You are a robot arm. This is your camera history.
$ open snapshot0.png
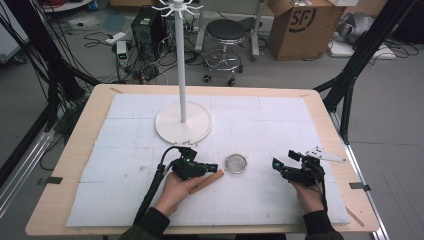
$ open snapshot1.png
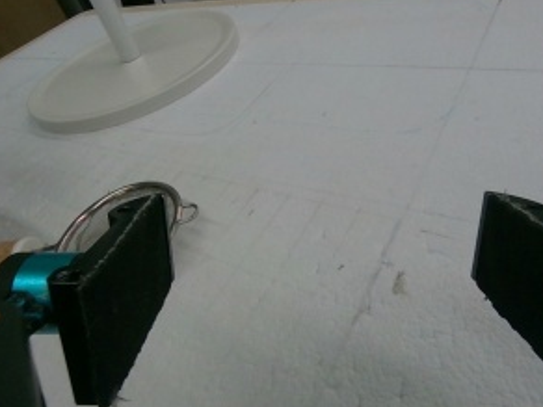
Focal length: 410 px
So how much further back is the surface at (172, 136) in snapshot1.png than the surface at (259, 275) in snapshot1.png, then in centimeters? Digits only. 10.7
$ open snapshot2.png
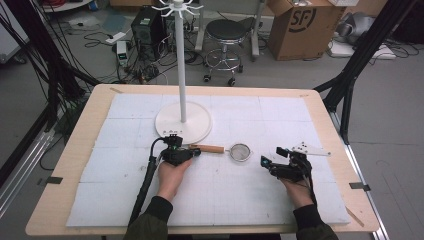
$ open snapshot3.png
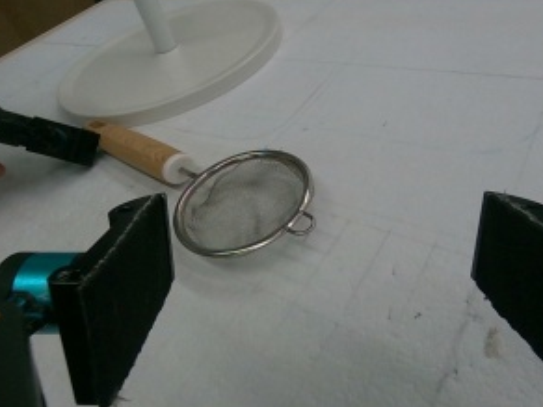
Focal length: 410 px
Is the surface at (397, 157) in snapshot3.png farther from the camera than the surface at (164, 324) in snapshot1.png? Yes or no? Yes.
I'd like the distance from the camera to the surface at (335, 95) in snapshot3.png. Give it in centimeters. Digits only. 26.0
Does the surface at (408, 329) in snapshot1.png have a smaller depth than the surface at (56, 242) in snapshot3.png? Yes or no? Yes.
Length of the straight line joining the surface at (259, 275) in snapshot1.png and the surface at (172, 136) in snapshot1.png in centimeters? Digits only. 14.7
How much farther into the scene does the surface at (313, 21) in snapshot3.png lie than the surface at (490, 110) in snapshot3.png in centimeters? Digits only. 14.3
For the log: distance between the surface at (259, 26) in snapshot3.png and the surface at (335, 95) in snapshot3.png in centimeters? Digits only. 13.0
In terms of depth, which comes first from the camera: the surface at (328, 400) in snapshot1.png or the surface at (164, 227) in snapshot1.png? surface at (164, 227) in snapshot1.png
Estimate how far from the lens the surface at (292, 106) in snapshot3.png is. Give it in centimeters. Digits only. 26.4
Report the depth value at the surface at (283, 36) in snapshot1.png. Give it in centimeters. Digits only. 36.1
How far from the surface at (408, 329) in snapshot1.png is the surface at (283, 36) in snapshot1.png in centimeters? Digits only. 29.5
